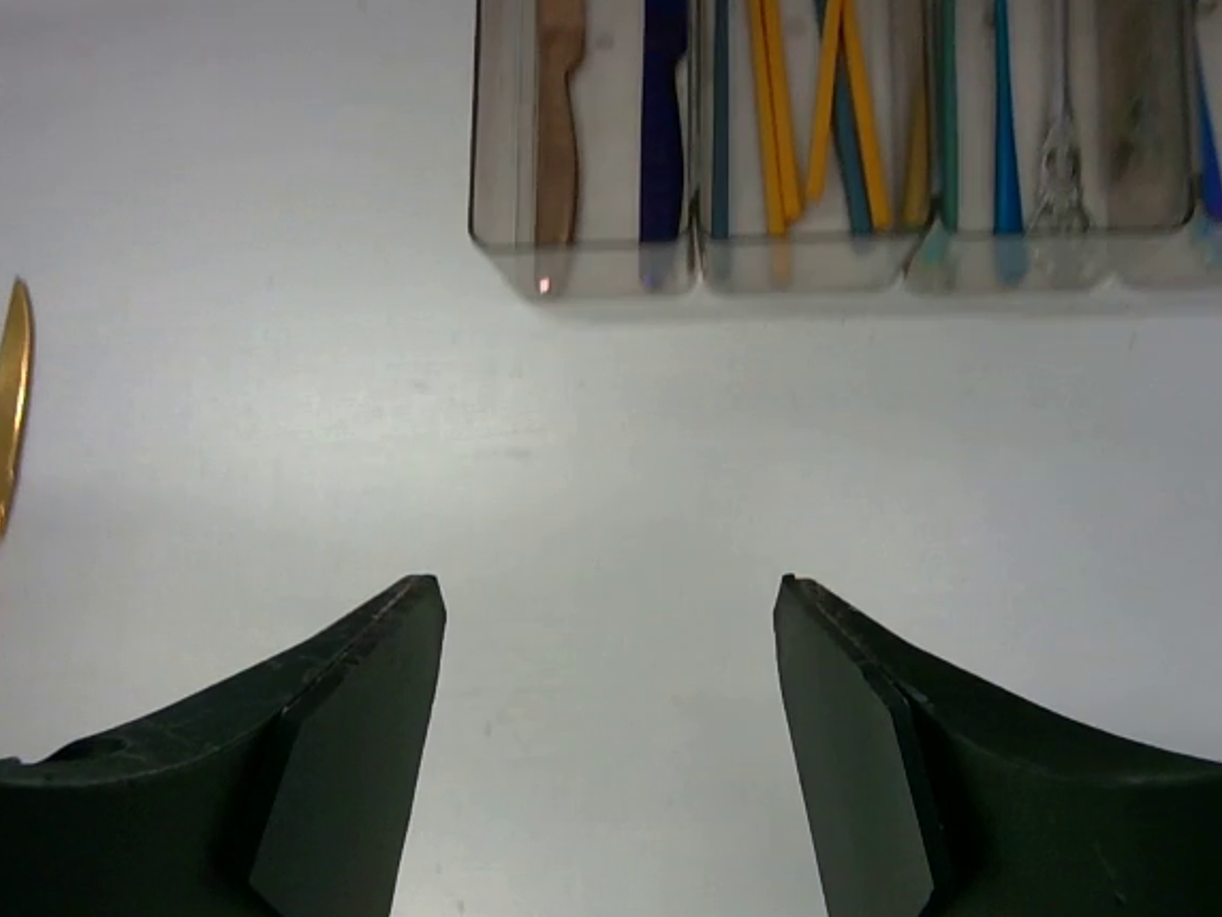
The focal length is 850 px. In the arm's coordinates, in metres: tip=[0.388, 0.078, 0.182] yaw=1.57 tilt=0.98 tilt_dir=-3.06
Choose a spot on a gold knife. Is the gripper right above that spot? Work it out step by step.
Gold knife: pixel (5, 415)
Going straight down, the gripper lands at: (667, 586)
Gap right in the picture: about -0.293 m
Gap up in the picture: about 0.075 m
Picture right, in the arm's axes = (cos(yaw), sin(yaw)) = (cos(1.57), sin(1.57)) = (0.001, 1.000)
Picture up, in the arm's axes = (-sin(yaw), cos(yaw)) = (-1.000, 0.001)
Move = gap right * picture right + gap up * picture up = -0.293 * (0.001, 1.000) + 0.075 * (-1.000, 0.001) = (-0.075, -0.293) m
Target = tip + move = (0.388, 0.078) + (-0.075, -0.293) = (0.313, -0.215) m
Distance to move = sqrt((-0.075)^2 + (-0.293)^2) = 0.302 m
Lined up (within 0.02 m)? 0.302 >= 0.02, so no
